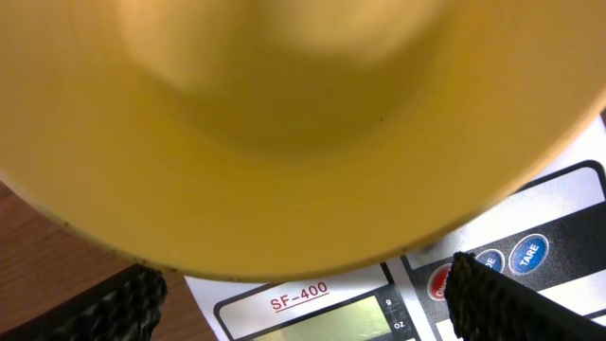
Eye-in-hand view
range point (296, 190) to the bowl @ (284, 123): 29 mm
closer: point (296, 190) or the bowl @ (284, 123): point (296, 190)
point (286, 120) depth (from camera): 88 mm
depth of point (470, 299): 89 mm
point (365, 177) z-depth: 62 mm
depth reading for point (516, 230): 102 mm
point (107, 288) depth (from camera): 73 mm
